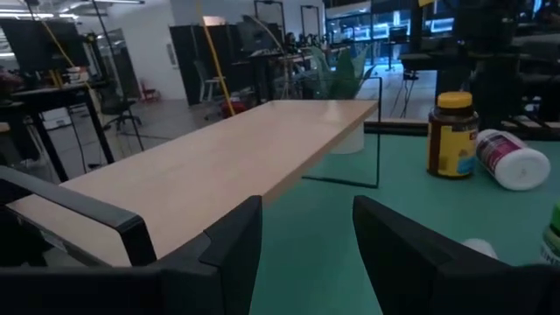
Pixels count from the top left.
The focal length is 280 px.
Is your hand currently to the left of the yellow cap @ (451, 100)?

yes

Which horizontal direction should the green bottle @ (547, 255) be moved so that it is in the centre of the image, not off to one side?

left

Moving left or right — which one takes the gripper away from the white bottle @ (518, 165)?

left

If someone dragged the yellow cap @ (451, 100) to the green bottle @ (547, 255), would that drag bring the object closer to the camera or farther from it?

closer

